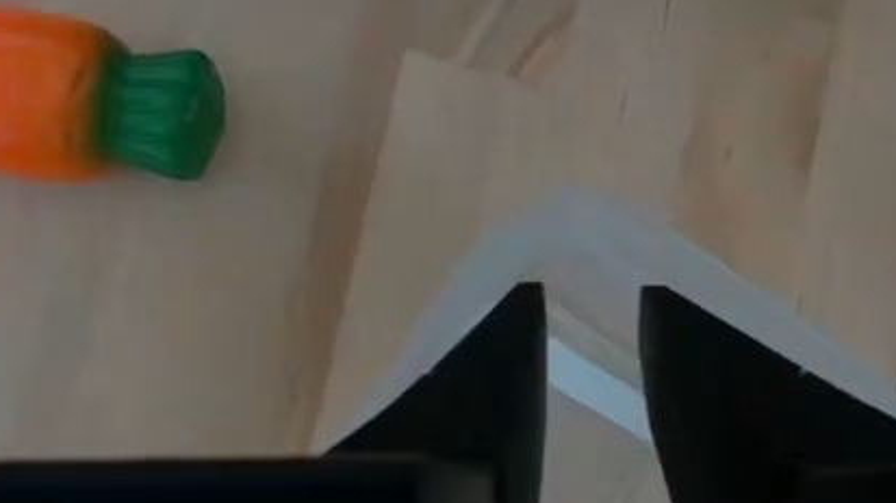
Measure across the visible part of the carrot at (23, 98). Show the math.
Physical span ~ 3.5 cm
Edge pixels: (13, 173), (36, 12)
Apparent span = sqrt((36 - 13)**2 + (173 - 12)**2) = 163 px
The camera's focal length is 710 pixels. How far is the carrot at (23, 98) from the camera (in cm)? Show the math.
Distance from the camera = focal length * physical span / apparent span = 710 * 3.5 / 163 = 15.2 cm
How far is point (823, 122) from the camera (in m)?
0.237
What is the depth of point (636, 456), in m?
0.220
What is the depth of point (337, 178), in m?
0.196
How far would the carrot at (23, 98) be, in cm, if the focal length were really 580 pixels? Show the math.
Distance from the camera = focal length * physical span / apparent span = 580 * 3.5 / 163 = 12.5 cm
